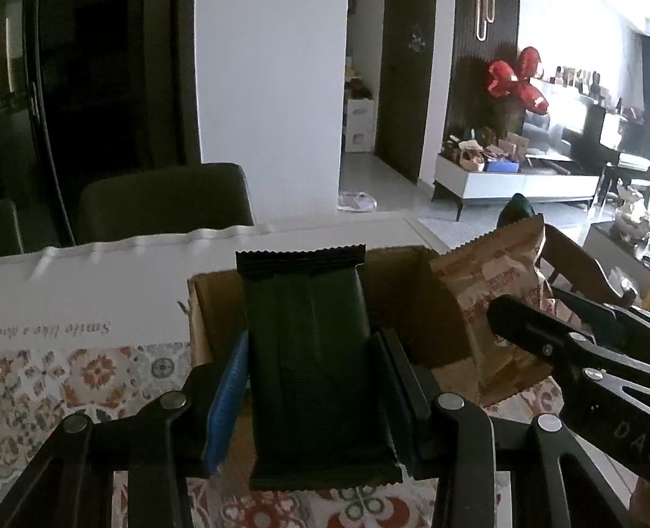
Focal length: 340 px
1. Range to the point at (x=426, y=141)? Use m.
2.63 m
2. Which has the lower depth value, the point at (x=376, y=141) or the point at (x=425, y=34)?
The point at (x=425, y=34)
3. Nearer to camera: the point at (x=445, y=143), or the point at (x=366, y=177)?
The point at (x=445, y=143)
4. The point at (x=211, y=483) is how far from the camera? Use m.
0.26 m
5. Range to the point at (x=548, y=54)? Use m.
2.14 m
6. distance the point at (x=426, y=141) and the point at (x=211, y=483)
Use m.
2.82 m
